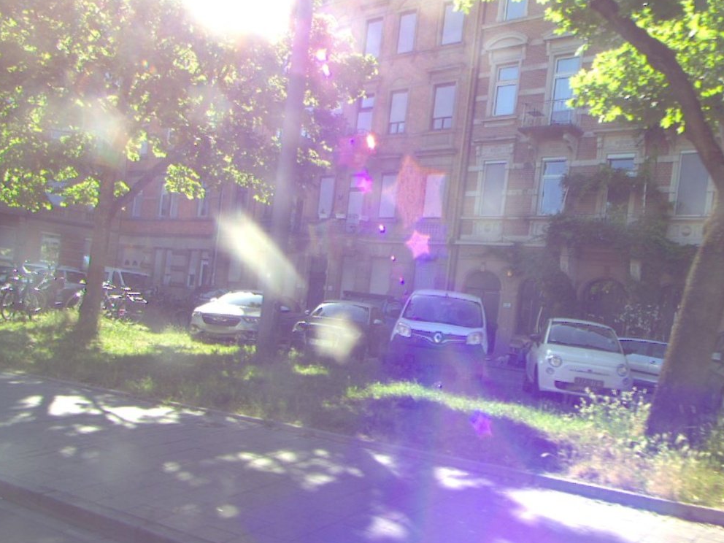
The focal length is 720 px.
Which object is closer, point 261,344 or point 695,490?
point 695,490

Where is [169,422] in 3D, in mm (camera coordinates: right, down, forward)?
(-2029, 1541, 7702)

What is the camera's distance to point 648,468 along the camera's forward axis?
21.0 feet

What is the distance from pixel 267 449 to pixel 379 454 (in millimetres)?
1068

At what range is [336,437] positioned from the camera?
734 centimetres

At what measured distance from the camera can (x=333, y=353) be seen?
48.6 feet

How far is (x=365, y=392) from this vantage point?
1001cm

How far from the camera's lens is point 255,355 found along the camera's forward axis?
12.8 metres

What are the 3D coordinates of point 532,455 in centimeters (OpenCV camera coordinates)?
(164, 171, 672)

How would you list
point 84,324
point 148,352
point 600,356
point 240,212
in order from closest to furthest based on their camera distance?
point 600,356 < point 148,352 < point 84,324 < point 240,212

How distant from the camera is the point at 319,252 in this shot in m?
34.4

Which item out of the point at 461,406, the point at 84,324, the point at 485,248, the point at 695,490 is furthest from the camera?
the point at 485,248

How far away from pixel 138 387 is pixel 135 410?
1.18 m

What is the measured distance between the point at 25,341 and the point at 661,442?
1124 cm

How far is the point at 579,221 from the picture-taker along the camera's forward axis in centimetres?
2366

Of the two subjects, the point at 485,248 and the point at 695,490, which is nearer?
the point at 695,490

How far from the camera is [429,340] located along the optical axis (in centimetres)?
1243

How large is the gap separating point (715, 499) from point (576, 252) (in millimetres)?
19955

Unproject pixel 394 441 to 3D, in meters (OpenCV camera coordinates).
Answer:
(0.34, 1.69, 7.31)

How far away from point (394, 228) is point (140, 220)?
20589 mm

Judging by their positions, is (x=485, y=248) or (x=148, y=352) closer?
(x=148, y=352)

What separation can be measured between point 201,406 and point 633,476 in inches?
197

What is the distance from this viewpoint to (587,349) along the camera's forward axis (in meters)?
11.9
